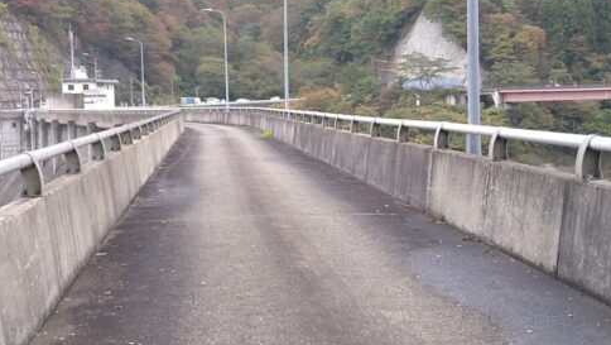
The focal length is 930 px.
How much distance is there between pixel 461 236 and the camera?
37.2ft

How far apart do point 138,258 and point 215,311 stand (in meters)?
2.75

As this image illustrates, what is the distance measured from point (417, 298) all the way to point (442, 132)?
6045 mm

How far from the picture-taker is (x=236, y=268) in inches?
369

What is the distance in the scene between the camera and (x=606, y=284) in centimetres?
753

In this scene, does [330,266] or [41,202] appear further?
[330,266]

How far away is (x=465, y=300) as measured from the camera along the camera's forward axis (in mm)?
7884

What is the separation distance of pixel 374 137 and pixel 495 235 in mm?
8738

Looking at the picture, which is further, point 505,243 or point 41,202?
point 505,243

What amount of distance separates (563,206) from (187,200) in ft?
28.1

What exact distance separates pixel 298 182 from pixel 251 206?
469 cm

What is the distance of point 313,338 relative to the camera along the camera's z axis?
21.8ft

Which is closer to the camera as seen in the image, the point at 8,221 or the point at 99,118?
the point at 8,221

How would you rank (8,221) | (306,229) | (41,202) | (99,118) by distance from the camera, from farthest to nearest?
(99,118) → (306,229) → (41,202) → (8,221)

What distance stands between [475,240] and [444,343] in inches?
181

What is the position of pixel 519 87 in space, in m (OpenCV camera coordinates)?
(16.58, -6.61, 74.25)

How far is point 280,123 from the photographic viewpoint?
45.4 meters

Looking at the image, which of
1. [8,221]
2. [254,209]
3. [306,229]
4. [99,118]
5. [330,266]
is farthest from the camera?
[99,118]

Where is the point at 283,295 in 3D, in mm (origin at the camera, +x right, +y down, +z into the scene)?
(-198, 1064, 8088)

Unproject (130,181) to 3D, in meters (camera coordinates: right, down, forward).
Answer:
(-3.10, 0.16, 16.25)

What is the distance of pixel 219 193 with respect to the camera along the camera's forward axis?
1702cm

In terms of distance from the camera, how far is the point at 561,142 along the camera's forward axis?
29.1 ft

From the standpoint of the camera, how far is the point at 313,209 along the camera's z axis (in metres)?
14.5
